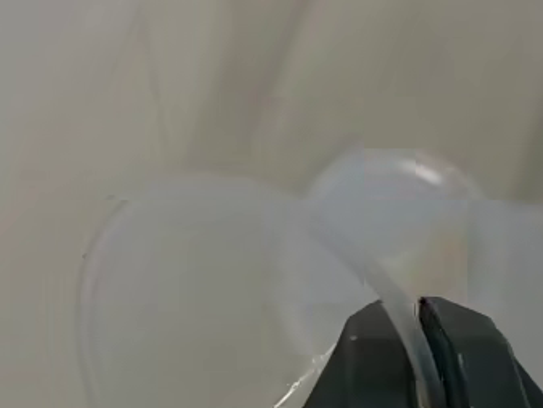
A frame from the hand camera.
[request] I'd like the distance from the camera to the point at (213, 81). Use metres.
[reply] 0.360
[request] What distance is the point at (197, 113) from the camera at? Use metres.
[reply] 0.358
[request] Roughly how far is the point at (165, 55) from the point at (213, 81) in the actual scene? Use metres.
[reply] 0.058
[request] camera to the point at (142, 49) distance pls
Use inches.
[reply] 16.7
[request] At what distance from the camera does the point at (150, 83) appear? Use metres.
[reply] 0.404
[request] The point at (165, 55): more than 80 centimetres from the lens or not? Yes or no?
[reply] No.
